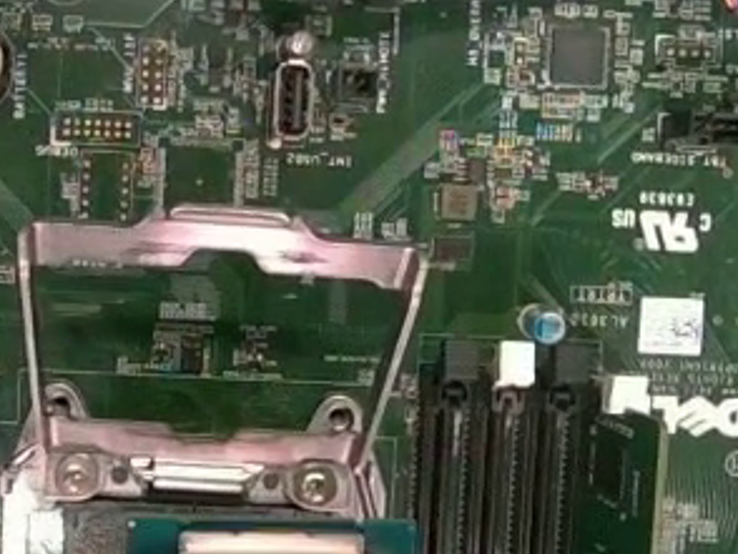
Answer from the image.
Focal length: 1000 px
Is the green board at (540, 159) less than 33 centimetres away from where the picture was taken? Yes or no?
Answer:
yes
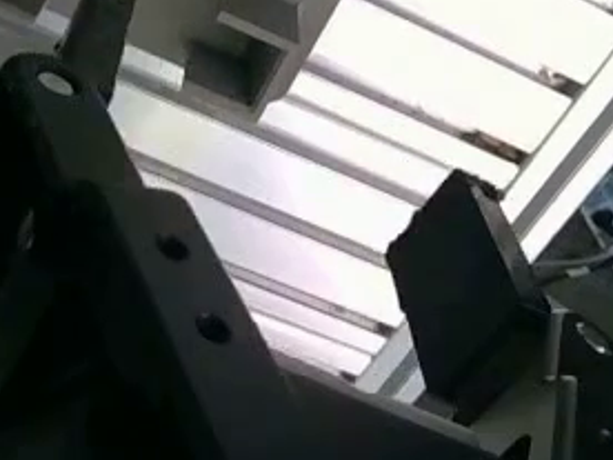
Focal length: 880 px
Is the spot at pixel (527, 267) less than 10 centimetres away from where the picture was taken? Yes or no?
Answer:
no
